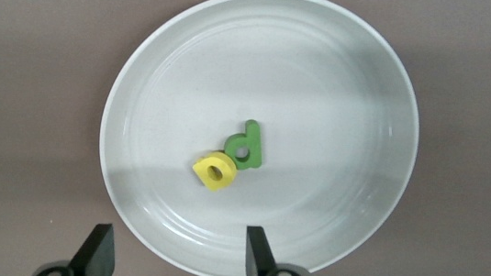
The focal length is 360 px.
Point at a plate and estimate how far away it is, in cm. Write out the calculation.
Position in the image: (283, 60)
Edge pixels: (101, 159), (416, 109)
Size in the image = √((416 − 101)² + (159 − 109)²) = 319 px
True size ≈ 19.6 cm
Distance = focal length × true size / size in the image = 360 × 19.6 / 319 = 22.1 cm
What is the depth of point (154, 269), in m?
0.28
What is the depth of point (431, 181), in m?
0.26
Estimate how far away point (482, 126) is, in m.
0.24
